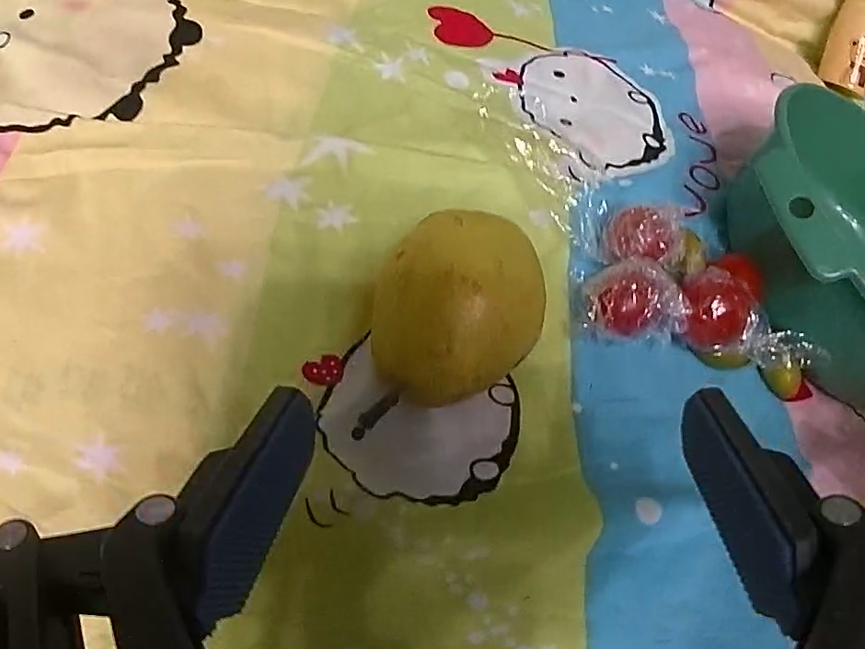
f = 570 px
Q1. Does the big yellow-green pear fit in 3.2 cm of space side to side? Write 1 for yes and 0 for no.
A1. 0

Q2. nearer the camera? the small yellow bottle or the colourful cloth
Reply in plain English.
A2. The colourful cloth is closest.

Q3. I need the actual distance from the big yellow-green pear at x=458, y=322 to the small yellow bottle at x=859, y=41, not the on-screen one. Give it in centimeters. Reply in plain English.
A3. Best guess: 60.3 cm.

